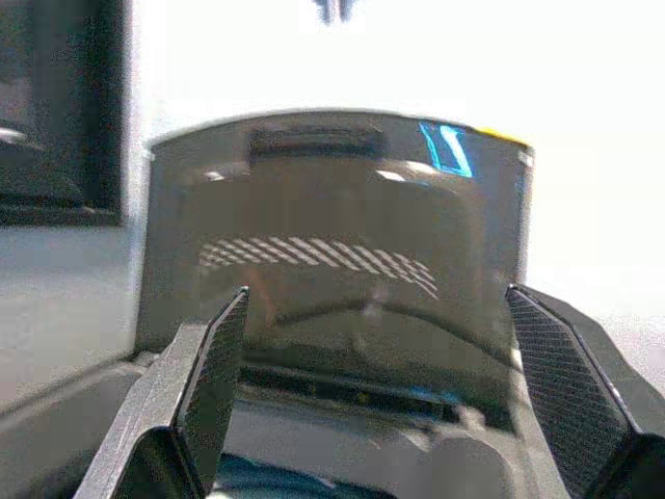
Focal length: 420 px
Operator: distance from camera to the point at (343, 159)?
Robot: Around 44.0 centimeters.
Operator: I'd like the distance from the camera to the point at (164, 29).
Robot: Around 71.2 centimeters.
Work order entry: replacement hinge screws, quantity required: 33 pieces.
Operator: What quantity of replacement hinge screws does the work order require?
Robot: 33 pieces
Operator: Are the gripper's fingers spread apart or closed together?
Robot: Spread apart
Operator: Compare the depth of the point at (150, 447) and the raised lid at (333, 238); which is closer to the camera?
Robot: The point at (150, 447).
Operator: Say the depth of the point at (271, 367).
Robot: Around 46.3 centimeters.
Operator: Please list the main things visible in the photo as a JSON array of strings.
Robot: ["two dark textured gripper fingers", "glossy dark translucent panel", "white wall", "dark framed panel at the left"]
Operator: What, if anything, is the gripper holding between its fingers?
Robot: The gripper does not appear to be holding anything.
